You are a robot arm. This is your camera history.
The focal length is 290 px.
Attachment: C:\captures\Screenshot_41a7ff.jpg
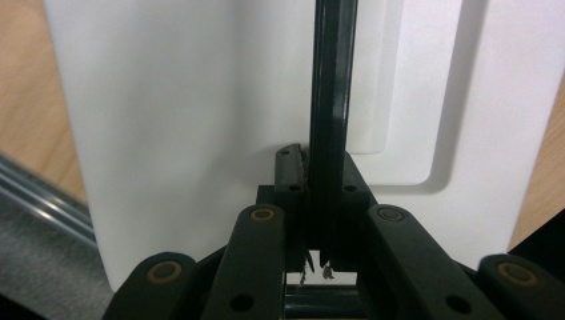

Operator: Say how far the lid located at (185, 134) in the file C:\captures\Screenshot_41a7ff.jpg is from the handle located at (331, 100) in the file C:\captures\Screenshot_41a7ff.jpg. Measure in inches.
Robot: 3.6 in
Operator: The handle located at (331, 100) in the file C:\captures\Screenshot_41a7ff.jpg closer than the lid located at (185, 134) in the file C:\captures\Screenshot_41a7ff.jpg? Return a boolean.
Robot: true
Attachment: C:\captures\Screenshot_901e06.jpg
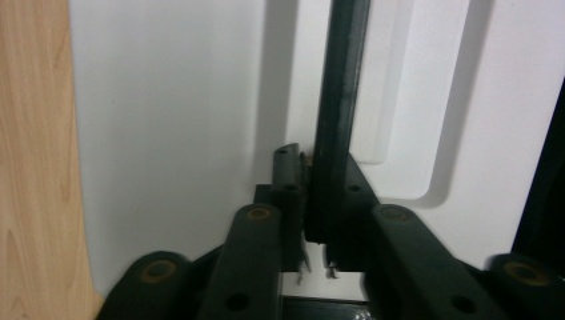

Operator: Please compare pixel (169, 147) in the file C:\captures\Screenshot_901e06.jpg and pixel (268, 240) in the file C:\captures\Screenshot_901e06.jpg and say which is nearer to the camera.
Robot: pixel (268, 240) in the file C:\captures\Screenshot_901e06.jpg
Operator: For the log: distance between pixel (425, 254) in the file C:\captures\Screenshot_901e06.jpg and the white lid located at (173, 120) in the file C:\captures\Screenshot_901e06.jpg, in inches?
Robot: 5.3 in
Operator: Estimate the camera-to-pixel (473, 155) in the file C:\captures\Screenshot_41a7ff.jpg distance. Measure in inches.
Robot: 6.1 in
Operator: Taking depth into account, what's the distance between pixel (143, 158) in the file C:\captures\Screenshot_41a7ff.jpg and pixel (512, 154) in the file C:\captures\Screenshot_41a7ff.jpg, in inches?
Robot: 7.7 in
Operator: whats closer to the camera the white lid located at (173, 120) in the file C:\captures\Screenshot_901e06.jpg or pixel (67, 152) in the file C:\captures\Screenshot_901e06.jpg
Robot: the white lid located at (173, 120) in the file C:\captures\Screenshot_901e06.jpg
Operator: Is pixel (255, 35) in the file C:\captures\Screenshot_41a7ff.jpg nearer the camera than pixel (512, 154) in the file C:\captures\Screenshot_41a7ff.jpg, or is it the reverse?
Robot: pixel (255, 35) in the file C:\captures\Screenshot_41a7ff.jpg
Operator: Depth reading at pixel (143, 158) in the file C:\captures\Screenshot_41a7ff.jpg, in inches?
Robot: 5.8 in
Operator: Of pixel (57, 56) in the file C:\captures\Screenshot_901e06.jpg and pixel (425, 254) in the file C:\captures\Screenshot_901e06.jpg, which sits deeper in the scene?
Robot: pixel (57, 56) in the file C:\captures\Screenshot_901e06.jpg
